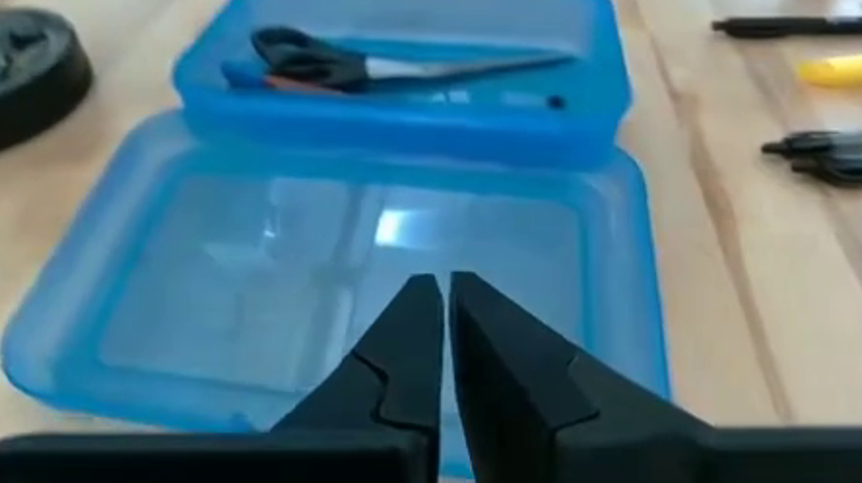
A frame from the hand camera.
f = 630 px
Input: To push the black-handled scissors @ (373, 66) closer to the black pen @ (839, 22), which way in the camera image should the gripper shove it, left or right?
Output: Right
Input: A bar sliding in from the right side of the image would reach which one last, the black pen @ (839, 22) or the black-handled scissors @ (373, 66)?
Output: The black-handled scissors
